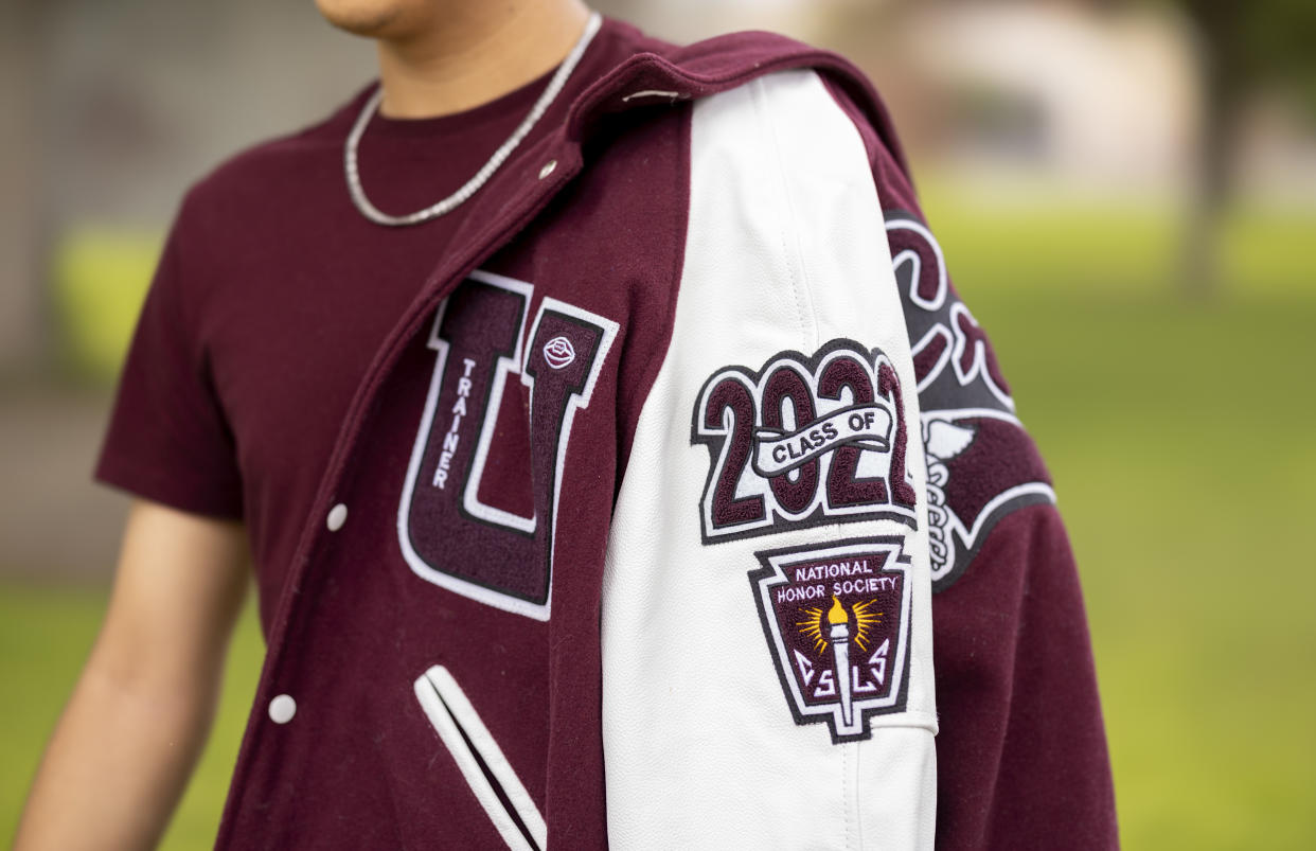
Tell me the distance between the camera and the t-shirt sleeve at x=172, y=403. (Unit: feet) Just the number. -> 4.6
What's the camera's distance to the silver chain necklace, in feet? Just the number. -> 4.3
What's the depth to the maroon t-shirt, in feet? Just the number. -> 4.4
Camera distance of the 2022 patch at x=804, y=442, in feet? Just the number. -> 3.5
